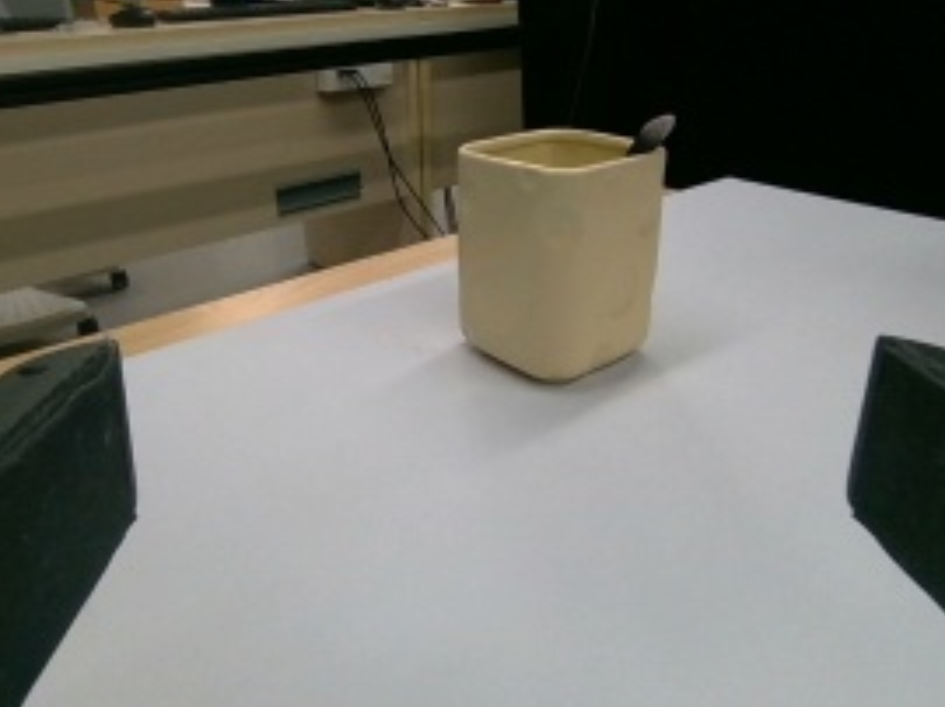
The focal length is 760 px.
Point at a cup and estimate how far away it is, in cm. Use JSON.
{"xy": [558, 246], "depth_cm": 34.3}
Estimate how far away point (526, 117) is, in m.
1.58
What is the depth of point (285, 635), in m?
0.24
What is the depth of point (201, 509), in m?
0.30
